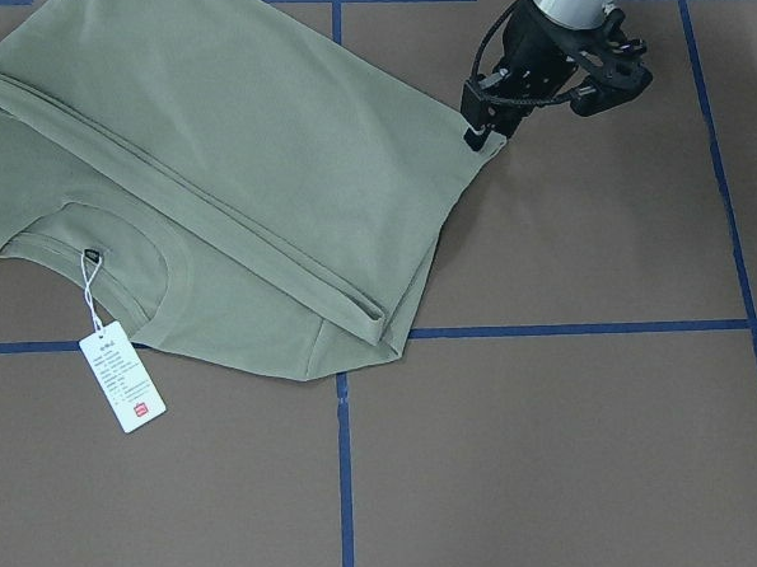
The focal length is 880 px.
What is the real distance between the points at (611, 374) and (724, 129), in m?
0.313
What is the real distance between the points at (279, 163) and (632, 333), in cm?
39.1
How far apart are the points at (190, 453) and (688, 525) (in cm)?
44.7
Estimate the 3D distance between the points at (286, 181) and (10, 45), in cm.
33.5
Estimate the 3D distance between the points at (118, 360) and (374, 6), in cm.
47.7
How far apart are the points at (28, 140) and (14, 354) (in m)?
0.224
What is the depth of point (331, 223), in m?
0.864
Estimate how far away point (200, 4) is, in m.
0.972
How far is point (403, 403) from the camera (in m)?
0.809
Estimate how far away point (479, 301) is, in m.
0.853
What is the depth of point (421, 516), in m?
0.773
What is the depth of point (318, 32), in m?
0.970
